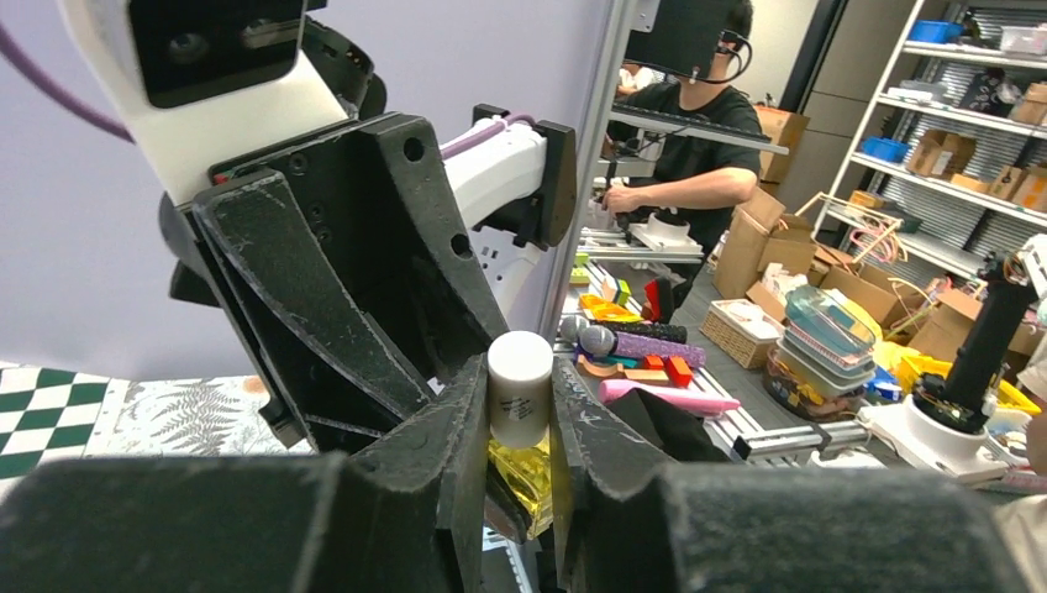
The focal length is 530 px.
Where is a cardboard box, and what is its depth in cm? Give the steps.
Pixel: (943, 153)
Edge pixels: (936, 176), (947, 132)
Span in the image = sqrt((947 - 936)^2 + (176 - 132)^2) = 45 px
Actual span: about 28.9 cm
Distance from the camera = focal length * actual span / span in the image = 530 * 28.9 / 45 = 340.4 cm
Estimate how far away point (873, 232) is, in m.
3.582
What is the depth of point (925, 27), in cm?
347.2
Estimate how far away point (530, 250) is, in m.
0.519
